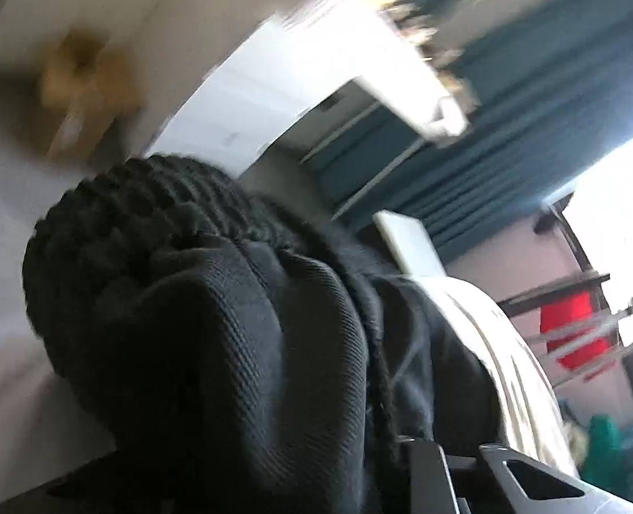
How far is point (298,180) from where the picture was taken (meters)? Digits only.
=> 1.933
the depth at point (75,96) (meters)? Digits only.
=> 0.889
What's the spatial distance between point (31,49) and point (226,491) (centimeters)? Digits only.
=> 139.4
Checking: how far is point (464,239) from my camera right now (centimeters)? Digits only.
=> 177.4
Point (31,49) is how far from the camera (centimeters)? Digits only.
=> 94.0
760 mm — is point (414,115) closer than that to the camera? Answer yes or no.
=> no
